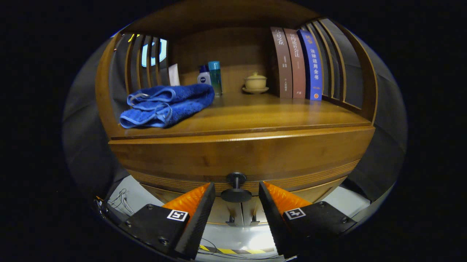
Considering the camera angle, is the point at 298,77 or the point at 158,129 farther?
the point at 298,77

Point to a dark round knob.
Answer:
(236, 185)

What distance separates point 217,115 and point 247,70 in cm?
32.2

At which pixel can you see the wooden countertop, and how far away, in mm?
(270, 113), 175 mm

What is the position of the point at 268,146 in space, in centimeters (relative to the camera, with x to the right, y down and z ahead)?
(3.3, 1.3, 12.0)

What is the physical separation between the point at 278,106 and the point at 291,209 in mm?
190

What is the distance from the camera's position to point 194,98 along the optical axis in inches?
8.42

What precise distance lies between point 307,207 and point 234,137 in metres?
0.100

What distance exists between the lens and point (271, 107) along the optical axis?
204 millimetres

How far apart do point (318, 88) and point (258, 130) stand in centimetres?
26.2

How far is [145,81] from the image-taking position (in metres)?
0.244

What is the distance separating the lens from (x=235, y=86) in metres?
0.419

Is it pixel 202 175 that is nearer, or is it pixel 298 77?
pixel 202 175

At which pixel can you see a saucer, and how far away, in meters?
(255,91), 0.337 meters

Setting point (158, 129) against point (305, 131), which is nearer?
point (305, 131)

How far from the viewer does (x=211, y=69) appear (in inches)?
12.27

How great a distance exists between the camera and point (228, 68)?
380mm

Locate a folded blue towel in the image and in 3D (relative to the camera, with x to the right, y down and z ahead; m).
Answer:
(166,105), at (-0.107, -0.054, 0.154)

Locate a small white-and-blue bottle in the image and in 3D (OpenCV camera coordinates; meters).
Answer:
(204, 76), at (-0.110, -0.234, 0.346)

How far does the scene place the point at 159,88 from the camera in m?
0.238

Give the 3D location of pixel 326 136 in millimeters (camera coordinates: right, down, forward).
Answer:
(106, 1, 112)

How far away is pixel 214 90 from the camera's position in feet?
1.179
